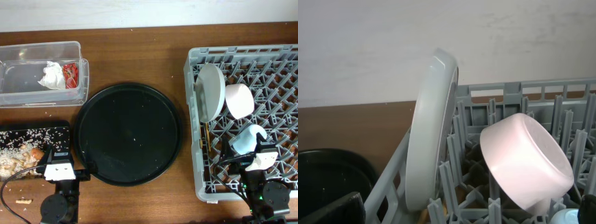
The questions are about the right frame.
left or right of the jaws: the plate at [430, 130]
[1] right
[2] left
2
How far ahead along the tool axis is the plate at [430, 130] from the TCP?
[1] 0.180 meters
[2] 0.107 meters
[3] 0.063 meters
2
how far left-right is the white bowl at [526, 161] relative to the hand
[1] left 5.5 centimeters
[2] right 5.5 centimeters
2
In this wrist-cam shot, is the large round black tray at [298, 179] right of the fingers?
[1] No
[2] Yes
1
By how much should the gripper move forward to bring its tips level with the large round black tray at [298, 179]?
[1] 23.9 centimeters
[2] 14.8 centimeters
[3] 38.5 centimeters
1
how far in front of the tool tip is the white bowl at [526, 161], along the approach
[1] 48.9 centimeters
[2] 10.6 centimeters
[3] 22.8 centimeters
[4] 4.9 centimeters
2
